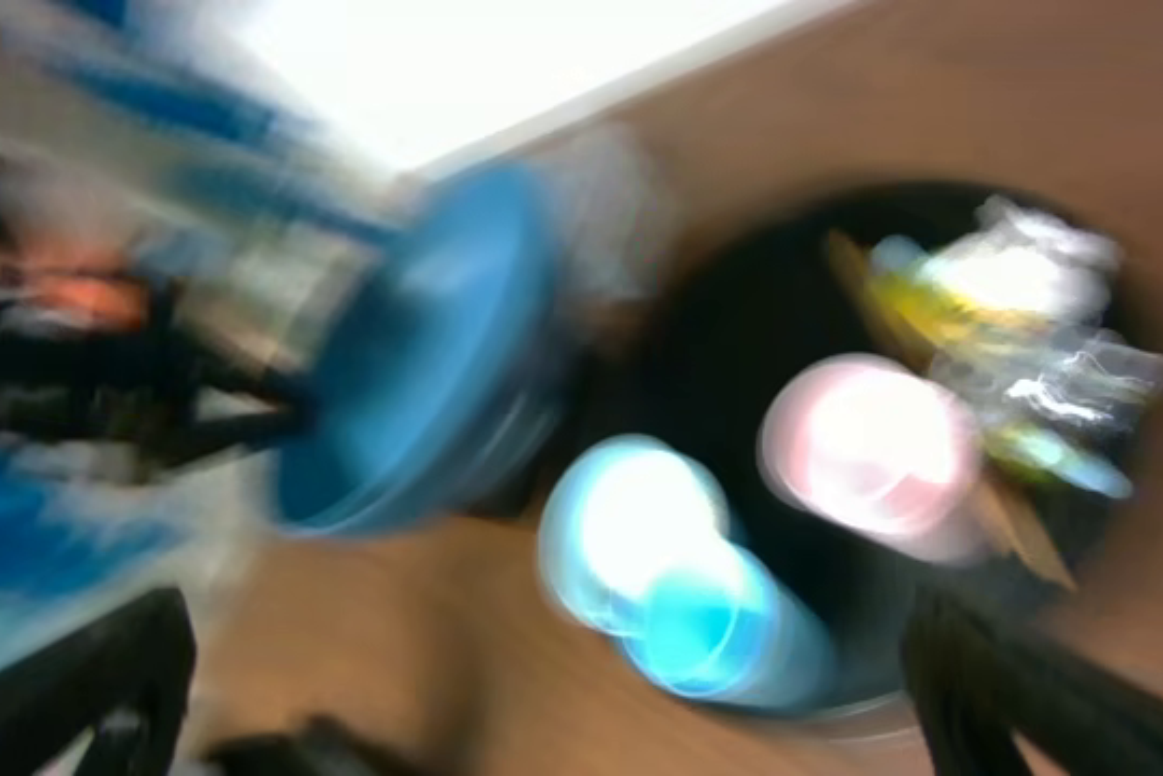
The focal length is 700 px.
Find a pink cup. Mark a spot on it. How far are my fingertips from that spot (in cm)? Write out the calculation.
Where the fingertips would meet: at (545, 641), depth ≈ 9.5 cm
Pink cup: at (866, 434), depth ≈ 31.4 cm
Ahead = object depth - fingertip depth = 31.4 - 9.5 = 21.9 cm
Right of the fingertips ≈ 14.4 cm
Down from the fingertips ≈ -1.2 cm
Distance = √(ahead² + right² + down²) = √(21.9² + 14.4² + (-1.2)²) = 26.2 cm
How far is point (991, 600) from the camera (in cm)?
32.4
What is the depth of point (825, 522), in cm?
39.8
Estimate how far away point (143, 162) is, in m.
0.91
